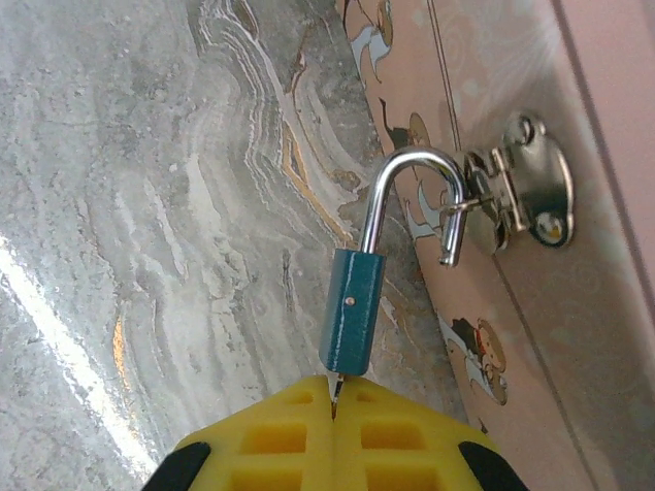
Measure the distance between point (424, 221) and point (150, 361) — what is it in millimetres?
96

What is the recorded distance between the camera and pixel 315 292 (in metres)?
0.134

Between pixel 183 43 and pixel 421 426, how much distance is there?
0.133 meters

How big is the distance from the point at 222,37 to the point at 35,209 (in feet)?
0.266

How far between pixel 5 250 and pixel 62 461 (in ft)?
0.219

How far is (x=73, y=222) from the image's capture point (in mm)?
125

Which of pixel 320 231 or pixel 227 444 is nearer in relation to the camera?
pixel 227 444

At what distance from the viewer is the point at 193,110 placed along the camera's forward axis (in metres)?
0.132

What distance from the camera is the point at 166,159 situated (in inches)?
5.11

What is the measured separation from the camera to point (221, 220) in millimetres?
131

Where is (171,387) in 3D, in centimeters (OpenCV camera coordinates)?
(-4.9, 4.5, 12.7)

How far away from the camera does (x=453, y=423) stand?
0.069 meters

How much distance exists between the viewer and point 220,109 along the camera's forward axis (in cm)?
13.3

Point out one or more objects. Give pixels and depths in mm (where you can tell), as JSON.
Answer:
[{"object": "padlock", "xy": [351, 313], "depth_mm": 81}, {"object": "hasp", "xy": [530, 190]}, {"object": "key", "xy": [335, 382], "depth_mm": 87}]

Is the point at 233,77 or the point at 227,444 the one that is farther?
the point at 233,77

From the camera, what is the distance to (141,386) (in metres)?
0.126

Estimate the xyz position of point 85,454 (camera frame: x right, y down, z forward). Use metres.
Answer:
(-0.074, 0.064, 0.122)

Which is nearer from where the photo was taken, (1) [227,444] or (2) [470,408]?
(1) [227,444]
